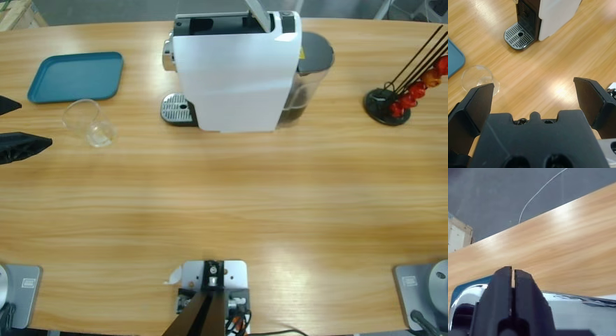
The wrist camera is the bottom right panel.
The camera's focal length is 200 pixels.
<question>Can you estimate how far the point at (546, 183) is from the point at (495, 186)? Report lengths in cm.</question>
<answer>~70.5 cm</answer>
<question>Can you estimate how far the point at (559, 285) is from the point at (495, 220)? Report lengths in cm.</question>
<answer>~165.5 cm</answer>
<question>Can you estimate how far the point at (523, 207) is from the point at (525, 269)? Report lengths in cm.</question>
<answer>~139.0 cm</answer>
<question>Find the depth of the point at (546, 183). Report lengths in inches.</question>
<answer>About 71.5 in.</answer>
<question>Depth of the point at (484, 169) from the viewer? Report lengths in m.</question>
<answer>It's 2.581 m away.</answer>
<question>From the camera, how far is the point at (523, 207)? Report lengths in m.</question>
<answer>1.846 m, roughly.</answer>
